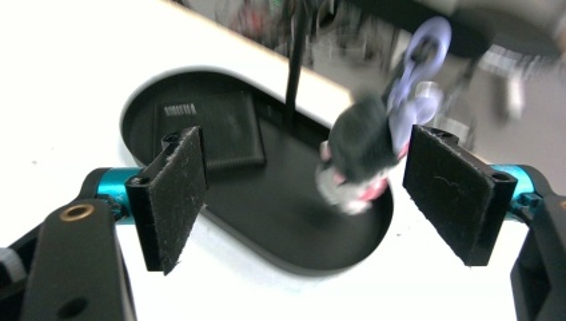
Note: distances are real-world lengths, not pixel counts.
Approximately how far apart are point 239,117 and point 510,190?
283mm

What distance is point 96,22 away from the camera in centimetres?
42.3

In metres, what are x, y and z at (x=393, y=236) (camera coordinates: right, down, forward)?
(0.111, 0.076, 0.290)

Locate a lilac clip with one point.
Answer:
[427, 46]

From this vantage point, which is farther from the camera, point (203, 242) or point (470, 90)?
point (470, 90)

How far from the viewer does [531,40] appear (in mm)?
791

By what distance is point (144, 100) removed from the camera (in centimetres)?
33.0

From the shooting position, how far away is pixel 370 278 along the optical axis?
0.864 feet

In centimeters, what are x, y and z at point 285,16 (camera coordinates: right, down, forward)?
(1.2, -70.8, 143.1)

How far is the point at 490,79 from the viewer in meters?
1.558

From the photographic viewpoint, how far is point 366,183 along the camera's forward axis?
0.743 feet

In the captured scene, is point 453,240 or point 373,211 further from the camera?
point 373,211

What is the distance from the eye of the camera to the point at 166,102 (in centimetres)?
33.8

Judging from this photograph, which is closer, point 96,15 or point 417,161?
point 417,161

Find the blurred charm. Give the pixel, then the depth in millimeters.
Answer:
[358, 157], 215 millimeters

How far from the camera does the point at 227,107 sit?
0.335 m

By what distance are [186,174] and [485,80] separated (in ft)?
6.183

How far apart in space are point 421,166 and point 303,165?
22.5 centimetres

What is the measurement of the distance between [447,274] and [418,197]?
8.88 inches
